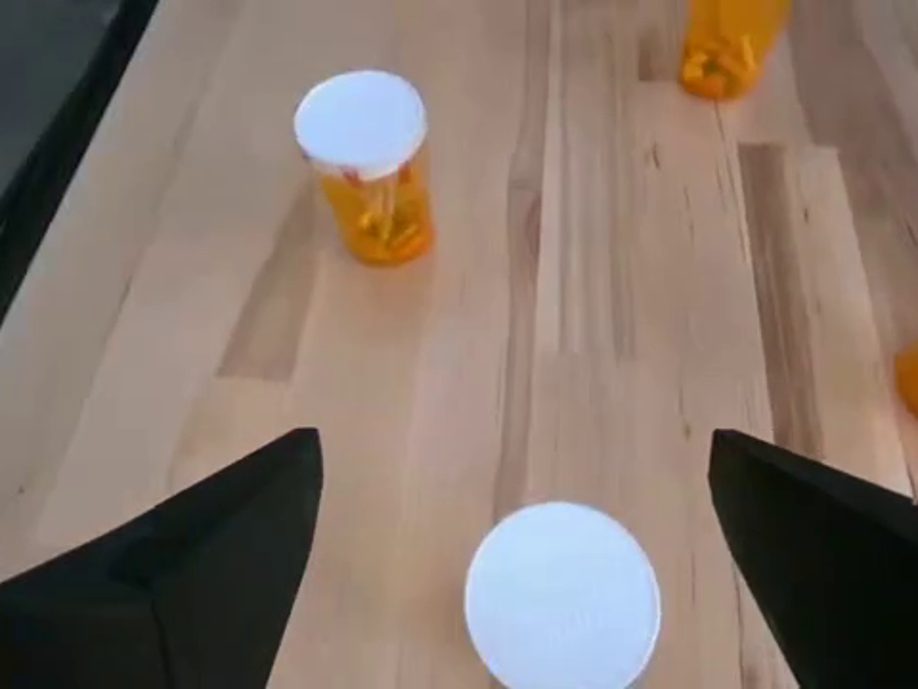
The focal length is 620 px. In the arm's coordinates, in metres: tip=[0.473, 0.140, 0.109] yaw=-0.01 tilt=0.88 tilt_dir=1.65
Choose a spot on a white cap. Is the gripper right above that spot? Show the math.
White cap: pixel (563, 590)
Going straight down, the gripper lands at: (531, 517)
Gap right in the image ≈ 0.006 m
Gap up in the image ≈ -0.017 m
Image right, in the arm's axes = (cos(yaw), sin(yaw)) = (cos(-0.01), sin(-0.01)) = (1.000, -0.010)
Image up, in the arm's axes = (-sin(yaw), cos(yaw)) = (0.010, 1.000)
Move = gap right × image right + gap up × image up = 0.006 × (1.000, -0.010) + (-0.017) × (0.010, 1.000) = (0.006, -0.017) m
Goal = tip + move = (0.473, 0.140) + (0.006, -0.017) = (0.479, 0.123) m
Distance to move = √(0.006² + (-0.017)²) = 0.018 m
Lined up (within 0.02 m)? 0.018 < 0.02, so yes
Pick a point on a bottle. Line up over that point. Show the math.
Bottle: pixel (733, 29)
Going straight down, the gripper lands at: (531, 517)
Gap right in the image ≈ 0.097 m
Gap up in the image ≈ 0.213 m
Image right, in the arm's axes = (cos(yaw), sin(yaw)) = (cos(-0.01), sin(-0.01)) = (1.000, -0.010)
Image up, in the arm's axes = (-sin(yaw), cos(yaw)) = (0.010, 1.000)
Move = gap right × image right + gap up × image up = 0.097 × (1.000, -0.010) + 0.213 × (0.010, 1.000) = (0.099, 0.212) m
Goal = tip + move = (0.473, 0.140) + (0.099, 0.212) = (0.572, 0.352) m
Distance to move = √(0.099² + 0.212²) = 0.234 m
Lined up to begin with (within 0.02 m)? 0.234 ≥ 0.02, so no
